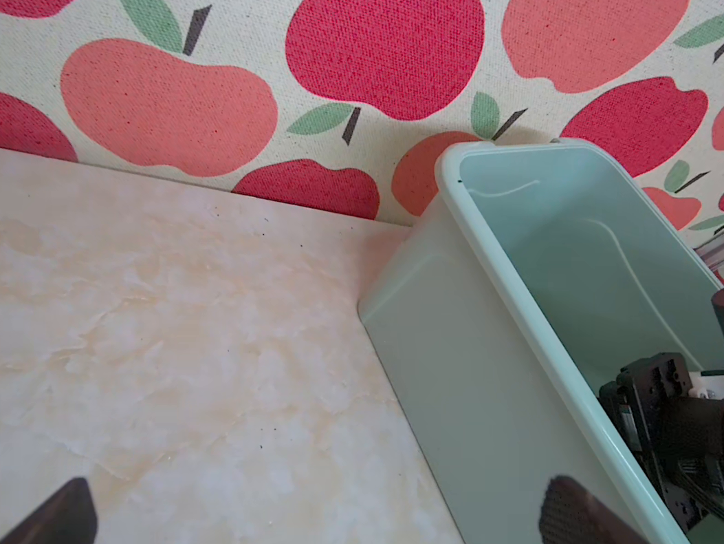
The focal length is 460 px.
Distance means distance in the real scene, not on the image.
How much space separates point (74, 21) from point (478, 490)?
45.5cm

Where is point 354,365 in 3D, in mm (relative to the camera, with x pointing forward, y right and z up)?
(446, -10, -81)

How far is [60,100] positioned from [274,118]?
0.187 m

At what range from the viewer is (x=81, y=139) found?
1.316 ft

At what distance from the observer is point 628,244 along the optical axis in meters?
0.485

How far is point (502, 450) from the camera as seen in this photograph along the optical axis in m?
0.345

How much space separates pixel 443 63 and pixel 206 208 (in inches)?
10.49

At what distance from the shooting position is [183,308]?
390 mm

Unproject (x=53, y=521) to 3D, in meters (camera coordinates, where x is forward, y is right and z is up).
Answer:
(0.079, -0.054, -0.040)

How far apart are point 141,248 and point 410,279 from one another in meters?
0.239

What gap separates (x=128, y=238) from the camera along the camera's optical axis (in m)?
0.396

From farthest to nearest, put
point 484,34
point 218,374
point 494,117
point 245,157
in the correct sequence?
point 494,117 → point 245,157 → point 484,34 → point 218,374

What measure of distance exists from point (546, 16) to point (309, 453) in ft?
1.351

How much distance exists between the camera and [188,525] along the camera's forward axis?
317 millimetres

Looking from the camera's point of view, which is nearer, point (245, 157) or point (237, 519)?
point (237, 519)

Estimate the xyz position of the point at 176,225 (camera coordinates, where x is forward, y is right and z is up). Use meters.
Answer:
(0.425, -0.179, 0.043)

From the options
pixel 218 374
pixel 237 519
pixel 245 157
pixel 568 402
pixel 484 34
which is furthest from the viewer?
pixel 245 157

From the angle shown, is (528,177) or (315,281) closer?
(528,177)

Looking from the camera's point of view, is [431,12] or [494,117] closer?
[431,12]

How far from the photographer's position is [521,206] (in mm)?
472

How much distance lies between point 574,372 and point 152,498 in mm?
283

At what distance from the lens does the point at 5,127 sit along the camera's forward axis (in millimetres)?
375

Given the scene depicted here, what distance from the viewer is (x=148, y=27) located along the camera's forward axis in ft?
1.105
